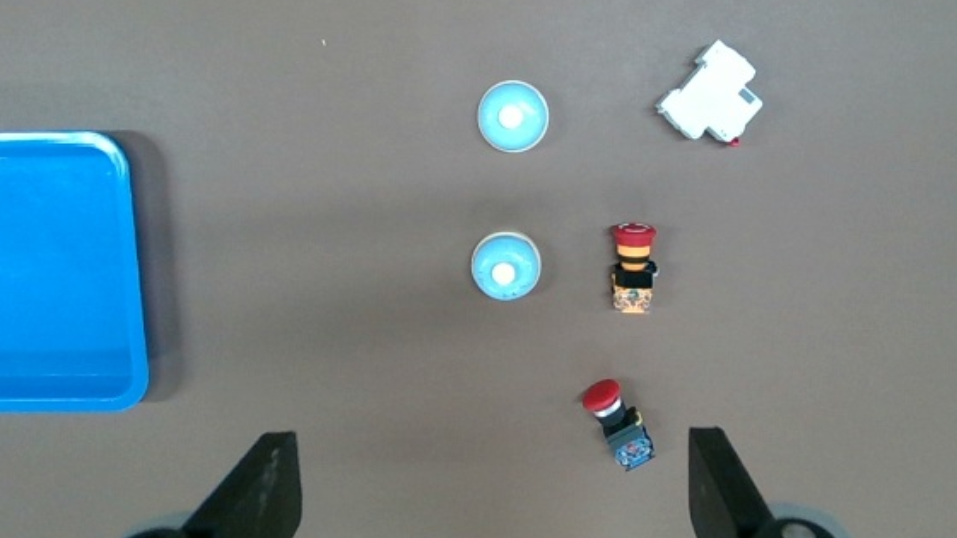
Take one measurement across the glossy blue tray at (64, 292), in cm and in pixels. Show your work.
Real size ≈ 26.1 cm
Edge pixels: (67, 134), (67, 410)
Apparent size = 410 - 134 = 276 px
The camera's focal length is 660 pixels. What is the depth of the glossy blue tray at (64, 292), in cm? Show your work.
Depth = focal length * real size / apparent size = 660 * 26.1 / 276 = 62.4 cm
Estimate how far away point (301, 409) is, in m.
0.643
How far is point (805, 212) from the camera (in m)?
0.600
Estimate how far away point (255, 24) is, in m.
0.596
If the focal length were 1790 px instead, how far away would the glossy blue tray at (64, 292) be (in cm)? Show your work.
Depth = focal length * real size / apparent size = 1790 * 26.1 / 276 = 169.3 cm
